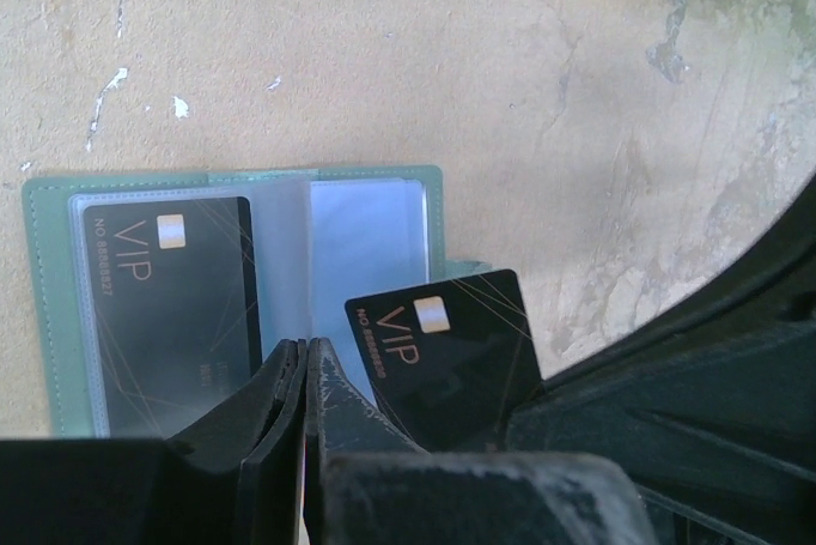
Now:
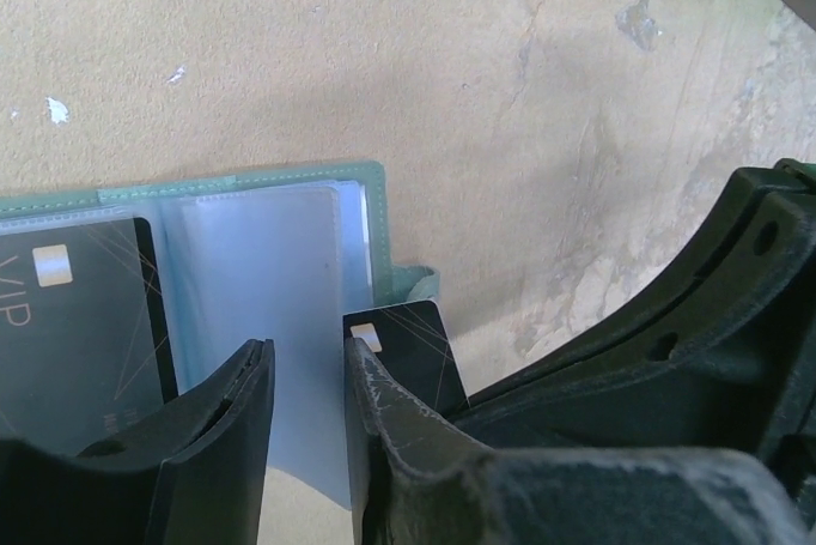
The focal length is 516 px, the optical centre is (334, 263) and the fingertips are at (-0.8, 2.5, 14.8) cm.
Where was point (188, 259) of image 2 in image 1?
[276, 236]
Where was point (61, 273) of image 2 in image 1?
[177, 238]
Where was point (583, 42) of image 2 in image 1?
[616, 73]
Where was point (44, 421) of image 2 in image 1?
[154, 366]
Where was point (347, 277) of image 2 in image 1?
[408, 264]
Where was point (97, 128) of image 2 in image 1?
[209, 123]
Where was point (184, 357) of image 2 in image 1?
[269, 320]
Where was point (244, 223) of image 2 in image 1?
[325, 208]
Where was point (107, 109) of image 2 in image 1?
[218, 108]
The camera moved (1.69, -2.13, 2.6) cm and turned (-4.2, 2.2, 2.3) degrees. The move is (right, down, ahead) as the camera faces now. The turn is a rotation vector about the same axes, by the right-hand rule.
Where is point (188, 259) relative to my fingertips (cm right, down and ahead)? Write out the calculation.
Match in image 1: (276, 236)
Lens distortion: small
Without the rotation = (276, 236) rotated by (4.2, -2.2, -2.3) degrees = (254, 200)
Shift in x = 254 - 188 = 66 px
Pixels from centre = 254 - 334 = -80 px
Depth = (focal length * move right - pixels from centre * move ahead) / shift = (516 * 1.69 - (-80) * 2.6) / 66 = (872.04 - (-208)) / 66 = 1080.04 / 66 = 16.4 cm
Right of the camera = (x - centre x) * depth / focal length = (188 - 334) * 16.4 / 516 = -4.6 cm
Down from the camera = (y - centre y) * depth / focal length = (259 - 263) * 16.4 / 516 = -0.1 cm
From the fingertips = (right, down, depth) - fingertips = (-4.6, -0.1, 16.4) - (-0.8, 2.5, 14.8) = (-3.8, -2.6, 1.6) cm
Is that point where the fingertips would close? no
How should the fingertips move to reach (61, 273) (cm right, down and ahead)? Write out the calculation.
Match in image 1: (177, 238)
Lens distortion: small
Without the rotation = (177, 238) rotated by (4.2, -2.2, -2.3) degrees = (152, 206)
Shift in x = 152 - 61 = 91 px
Pixels from centre = 152 - 334 = -182 px
Depth = (focal length * move right - pixels from centre * move ahead) / shift = (516 * 1.69 - (-182) * 2.6) / 91 = (872.04 - (-473.2)) / 91 = 1345.24 / 91 = 14.8 cm
Right of the camera = (x - centre x) * depth / focal length = (61 - 334) * 14.8 / 516 = -7.8 cm
Down from the camera = (y - centre y) * depth / focal length = (273 - 263) * 14.8 / 516 = 0.3 cm
From the fingertips = (right, down, depth) - fingertips = (-7.8, 0.3, 14.8) - (-0.8, 2.5, 14.8) = (-7.0, -2.2, 0.0) cm
Is that point where the fingertips would close? no
